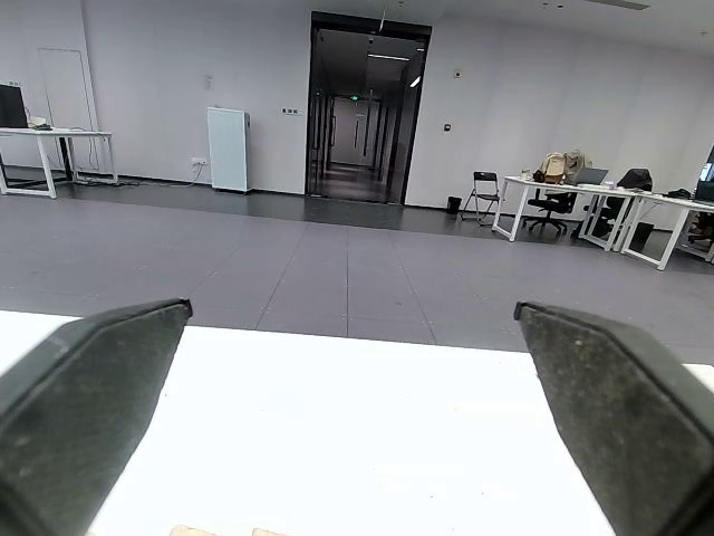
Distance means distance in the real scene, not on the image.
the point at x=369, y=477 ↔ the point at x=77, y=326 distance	9 inches
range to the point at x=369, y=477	10 inches
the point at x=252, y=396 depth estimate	12 inches
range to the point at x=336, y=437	11 inches
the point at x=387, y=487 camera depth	10 inches
